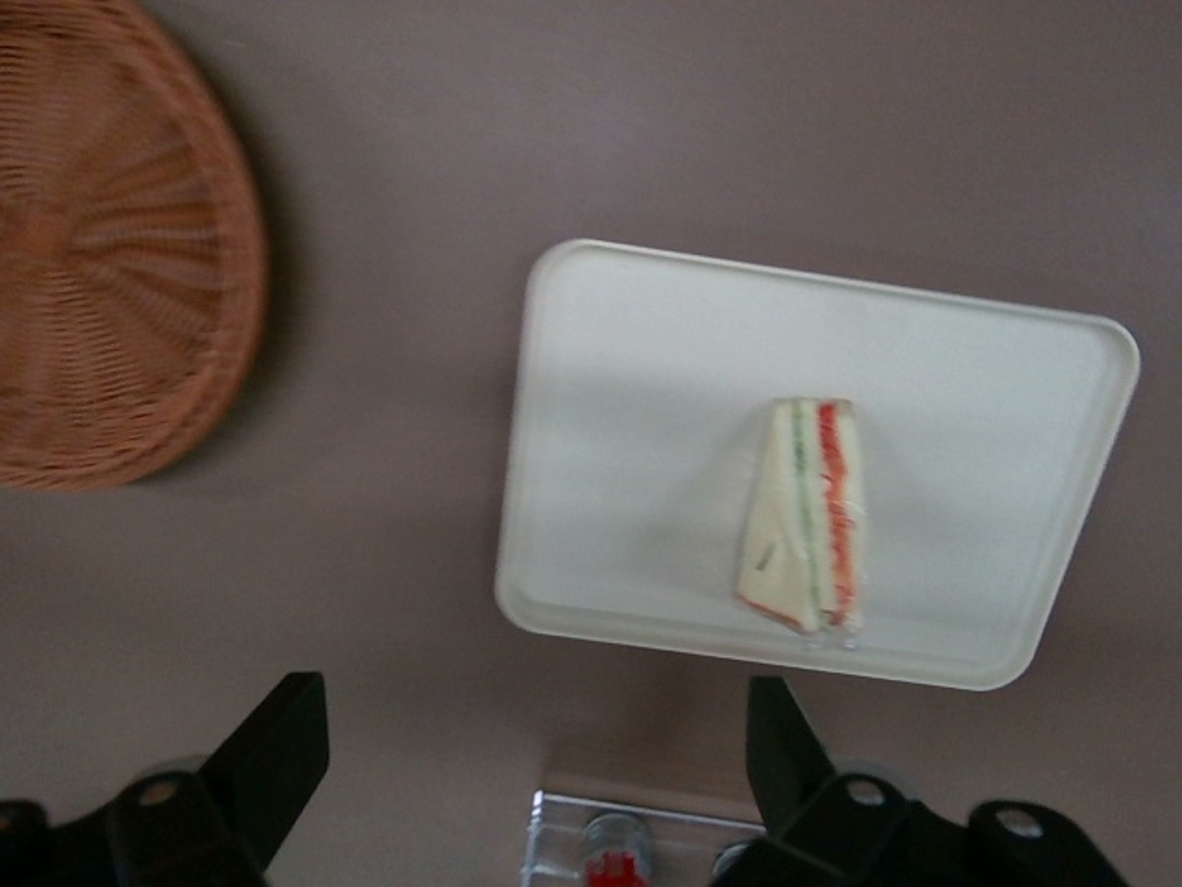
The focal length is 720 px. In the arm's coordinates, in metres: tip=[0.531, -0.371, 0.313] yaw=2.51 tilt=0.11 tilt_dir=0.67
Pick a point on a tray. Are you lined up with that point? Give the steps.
Tray: at (610, 424)
Spot straight below the gripper: (587, 407)
Offset right in the picture ≈ 0.015 m
Offset up in the picture ≈ -0.012 m
Picture right, in the arm's axes = (cos(yaw), sin(yaw)) = (cos(2.51), sin(2.51)) = (-0.807, 0.590)
Picture up, in the arm's axes = (-sin(yaw), cos(yaw)) = (-0.590, -0.807)
Move = offset right · picture right + offset up · picture up = 0.015 · (-0.807, 0.590) + (-0.012) · (-0.590, -0.807) = (-0.005, 0.019) m
New position = tip + move = (0.531, -0.371) + (-0.005, 0.019) = (0.526, -0.352) m
Length of the move = √((-0.005)² + 0.019²) = 0.01965 m
Lined up (within 0.02 m)? 0.01965 < 0.02, so yes
